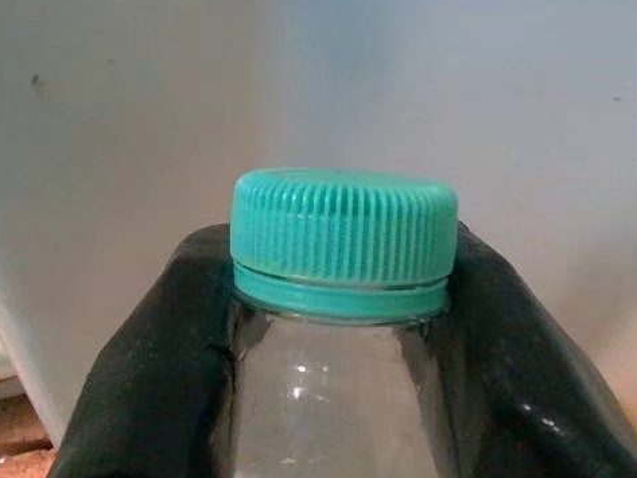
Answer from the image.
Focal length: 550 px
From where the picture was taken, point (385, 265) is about 6.7 centimetres away.
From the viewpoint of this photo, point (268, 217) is 6.8 centimetres away.
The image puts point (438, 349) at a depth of 7.7 centimetres.
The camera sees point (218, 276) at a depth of 7.2 centimetres.
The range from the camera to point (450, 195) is 7.3 centimetres.
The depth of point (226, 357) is 6.4 centimetres.
